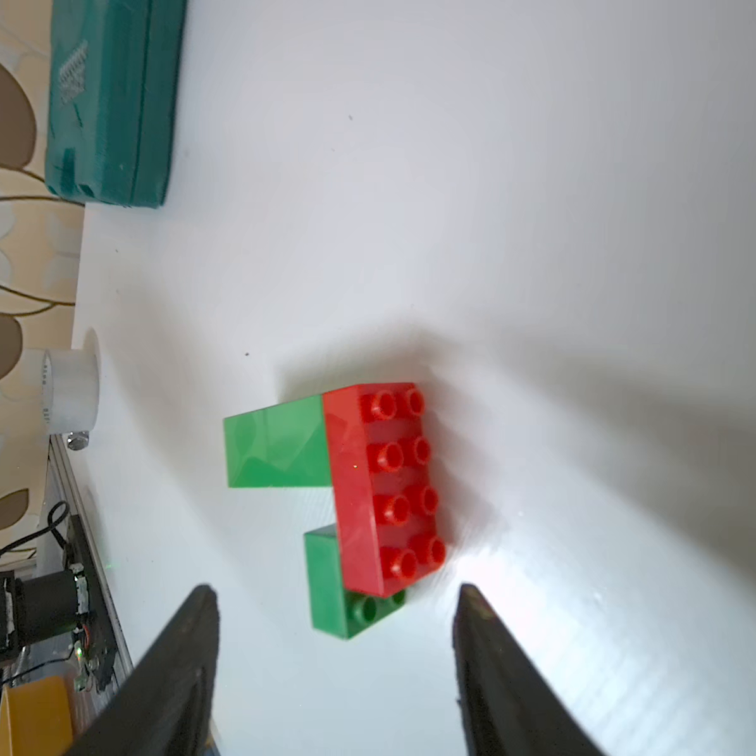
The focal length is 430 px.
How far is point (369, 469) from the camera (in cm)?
13.8
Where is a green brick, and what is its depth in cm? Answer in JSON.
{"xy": [279, 436], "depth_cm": 17.1}
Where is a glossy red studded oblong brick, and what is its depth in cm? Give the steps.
Location: (380, 452)
Edge pixels: (334, 495), (430, 484)
Size in pixels = sqrt((430 - 334)^2 + (495 - 484)^2) = 97 px
True size ≈ 3.4 cm
Distance = focal length * true size / size in pixels = 430 * 3.4 / 97 = 15.1 cm
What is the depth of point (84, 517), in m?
0.482
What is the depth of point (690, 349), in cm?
10.1
